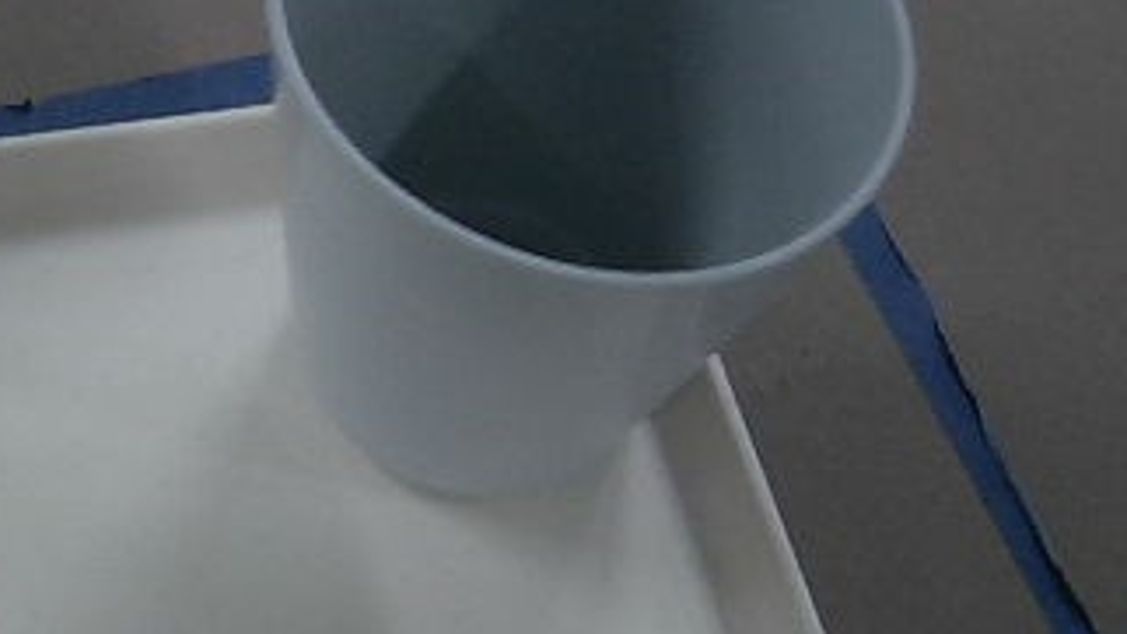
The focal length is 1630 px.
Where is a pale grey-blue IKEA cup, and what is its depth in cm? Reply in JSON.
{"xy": [596, 43], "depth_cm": 23.7}
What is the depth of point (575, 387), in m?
0.20
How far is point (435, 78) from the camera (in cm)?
24.5
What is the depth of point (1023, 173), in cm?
29.8
